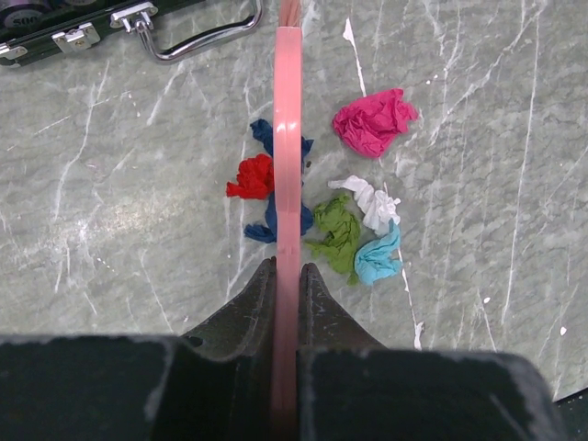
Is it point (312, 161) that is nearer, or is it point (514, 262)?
point (312, 161)

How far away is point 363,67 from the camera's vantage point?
0.369m

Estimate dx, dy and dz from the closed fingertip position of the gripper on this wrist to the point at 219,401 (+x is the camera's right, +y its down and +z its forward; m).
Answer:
(-0.009, 0.004, -0.100)

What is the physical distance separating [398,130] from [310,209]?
0.104 metres

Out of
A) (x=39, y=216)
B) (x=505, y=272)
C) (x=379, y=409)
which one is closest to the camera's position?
(x=379, y=409)

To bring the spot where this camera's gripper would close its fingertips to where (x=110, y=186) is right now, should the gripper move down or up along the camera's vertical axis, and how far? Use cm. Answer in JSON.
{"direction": "up", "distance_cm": 4.5}

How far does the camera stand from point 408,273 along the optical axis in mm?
379

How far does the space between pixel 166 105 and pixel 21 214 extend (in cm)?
13.9

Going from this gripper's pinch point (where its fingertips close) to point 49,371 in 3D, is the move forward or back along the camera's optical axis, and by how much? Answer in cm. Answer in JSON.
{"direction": "back", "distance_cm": 11.5}

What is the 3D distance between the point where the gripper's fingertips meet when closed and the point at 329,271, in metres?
0.217

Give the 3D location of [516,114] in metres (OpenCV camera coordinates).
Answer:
(0.235, -0.112, 0.407)

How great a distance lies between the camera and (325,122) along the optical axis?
361 millimetres

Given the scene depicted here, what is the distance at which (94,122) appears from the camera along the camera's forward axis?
1.049ft

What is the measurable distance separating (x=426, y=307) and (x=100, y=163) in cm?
31.9

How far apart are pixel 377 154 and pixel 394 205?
5.6 centimetres

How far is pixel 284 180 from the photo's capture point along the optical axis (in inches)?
4.70

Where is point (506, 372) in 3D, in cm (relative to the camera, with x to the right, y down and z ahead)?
(1.9, 1.3, 3.4)

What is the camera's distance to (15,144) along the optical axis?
0.307 metres

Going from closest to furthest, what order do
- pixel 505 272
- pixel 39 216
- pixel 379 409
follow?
pixel 379 409 < pixel 39 216 < pixel 505 272

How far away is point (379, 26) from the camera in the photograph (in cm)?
37.3

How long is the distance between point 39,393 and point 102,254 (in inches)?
12.48

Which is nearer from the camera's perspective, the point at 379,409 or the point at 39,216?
the point at 379,409

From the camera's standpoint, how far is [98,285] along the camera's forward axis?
1.050 feet

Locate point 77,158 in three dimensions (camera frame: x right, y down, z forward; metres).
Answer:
(-0.170, -0.049, 0.317)

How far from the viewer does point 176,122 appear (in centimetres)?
33.3

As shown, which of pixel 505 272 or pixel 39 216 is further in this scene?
pixel 505 272

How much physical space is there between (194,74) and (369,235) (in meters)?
0.208
